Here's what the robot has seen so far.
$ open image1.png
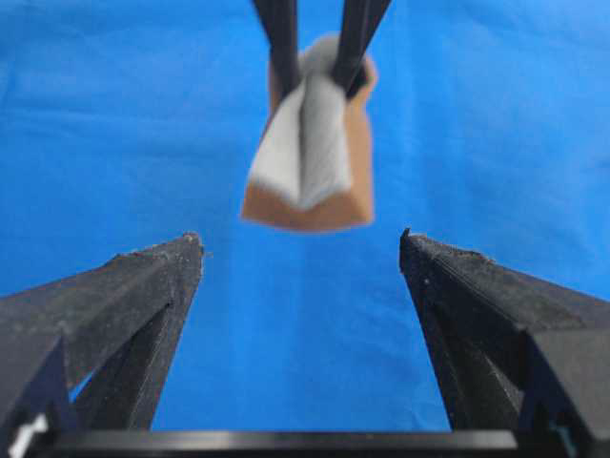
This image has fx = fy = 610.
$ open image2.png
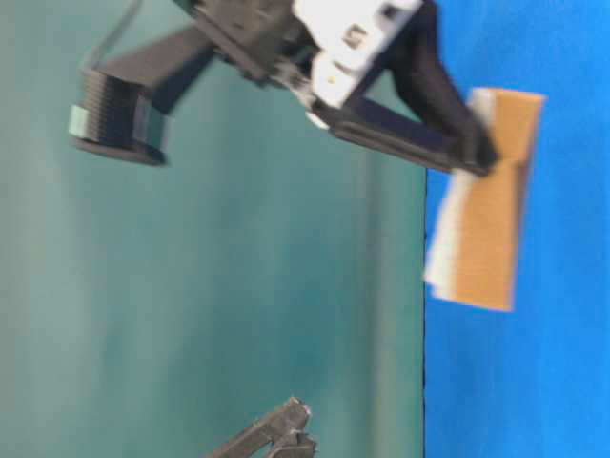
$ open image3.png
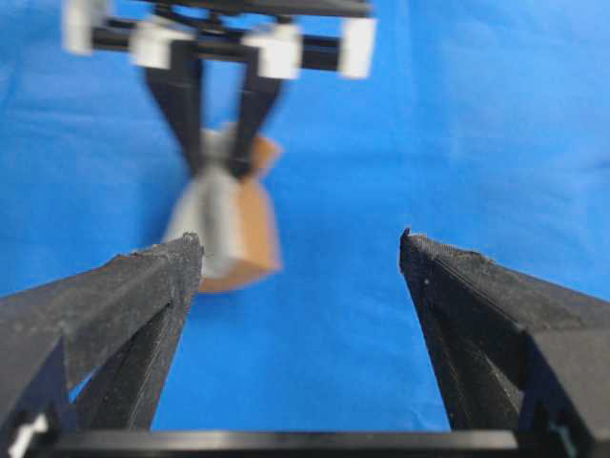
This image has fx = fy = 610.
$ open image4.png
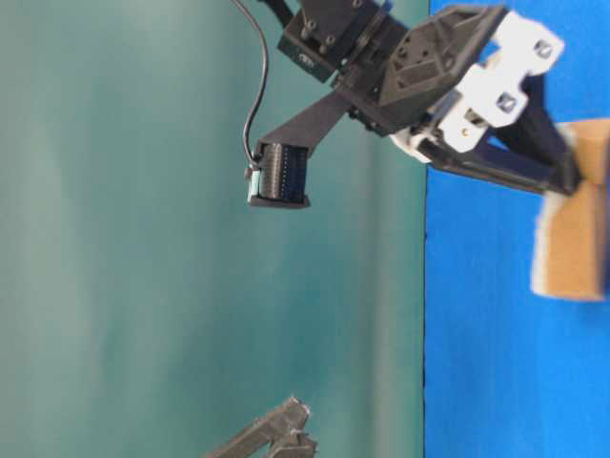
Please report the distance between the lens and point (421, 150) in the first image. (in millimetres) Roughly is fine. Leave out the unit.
384
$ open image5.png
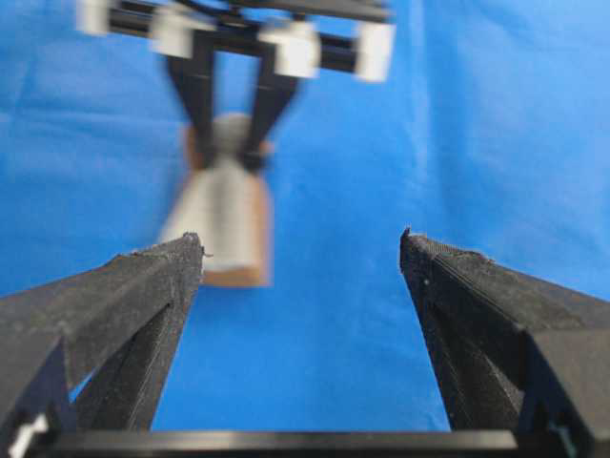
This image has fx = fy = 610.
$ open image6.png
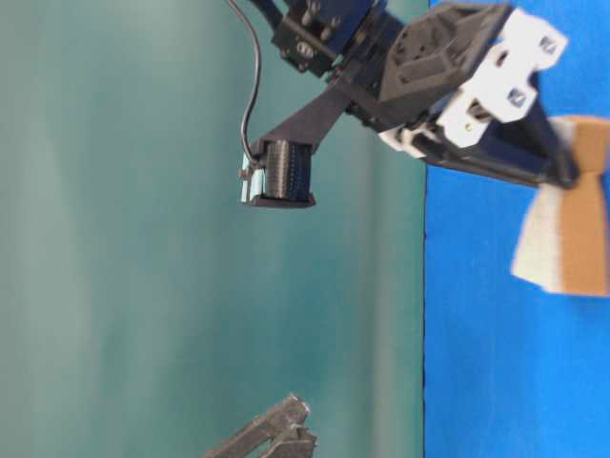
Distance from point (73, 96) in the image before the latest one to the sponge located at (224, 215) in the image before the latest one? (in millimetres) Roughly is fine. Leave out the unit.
166
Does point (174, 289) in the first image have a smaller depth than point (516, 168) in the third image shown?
yes
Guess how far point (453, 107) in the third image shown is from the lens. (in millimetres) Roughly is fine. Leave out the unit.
402
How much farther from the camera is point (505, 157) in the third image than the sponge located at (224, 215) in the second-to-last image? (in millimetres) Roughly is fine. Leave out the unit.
95
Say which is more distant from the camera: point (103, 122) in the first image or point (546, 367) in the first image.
point (103, 122) in the first image
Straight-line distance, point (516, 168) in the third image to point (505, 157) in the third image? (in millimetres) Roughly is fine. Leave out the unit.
10
